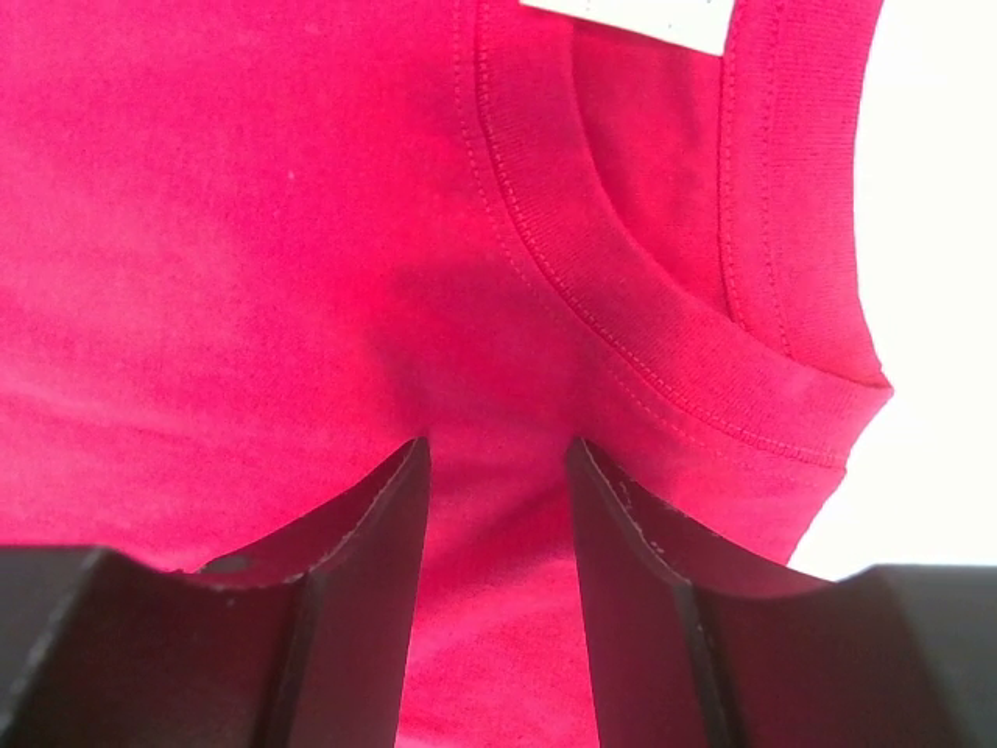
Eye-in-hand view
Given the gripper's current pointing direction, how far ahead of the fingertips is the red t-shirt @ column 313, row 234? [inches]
~1.2in
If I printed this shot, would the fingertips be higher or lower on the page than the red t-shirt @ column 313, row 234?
lower
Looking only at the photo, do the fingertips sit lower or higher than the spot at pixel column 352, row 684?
higher
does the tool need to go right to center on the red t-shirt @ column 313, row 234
no
